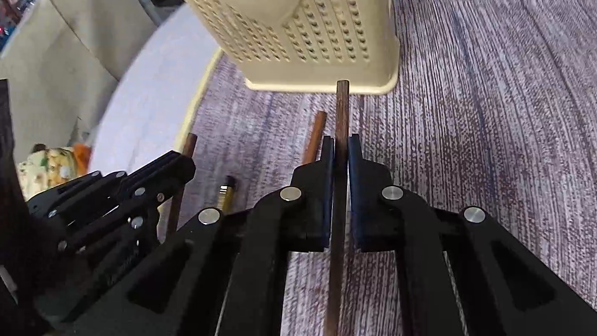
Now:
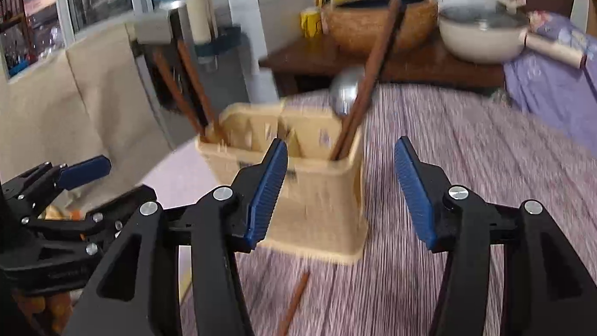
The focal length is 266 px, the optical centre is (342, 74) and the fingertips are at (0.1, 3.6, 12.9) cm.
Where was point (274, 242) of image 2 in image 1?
[274, 84]
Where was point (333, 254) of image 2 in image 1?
[357, 84]
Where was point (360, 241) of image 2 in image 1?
[393, 62]
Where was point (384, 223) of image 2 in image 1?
[420, 37]
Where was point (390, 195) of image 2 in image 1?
[422, 4]
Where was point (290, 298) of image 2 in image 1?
[301, 158]
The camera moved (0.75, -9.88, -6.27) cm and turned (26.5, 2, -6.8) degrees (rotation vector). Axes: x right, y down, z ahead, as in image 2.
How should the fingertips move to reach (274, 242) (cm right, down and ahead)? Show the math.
Same point in image 1: (274, 84)
Lens distortion: too large to triangulate
Estimated depth: about 25.4 cm
Right of the camera: about -7.8 cm
Down from the camera: about 19.2 cm
Offset = (right, down, depth) - fingertips = (-7.8, 19.2, 25.4) - (0.1, 3.6, 12.9) = (-7.9, 15.6, 12.5) cm
Between the fingers? no
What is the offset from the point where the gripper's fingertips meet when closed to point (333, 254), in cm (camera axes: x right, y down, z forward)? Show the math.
Same point in image 1: (357, 84)
Lens distortion: too large to triangulate
Estimated depth: about 23.4 cm
Right of the camera: about -0.9 cm
Down from the camera: about 19.0 cm
Offset = (right, down, depth) - fingertips = (-0.9, 19.0, 23.4) - (0.1, 3.6, 12.9) = (-1.0, 15.4, 10.5) cm
Between the fingers? no
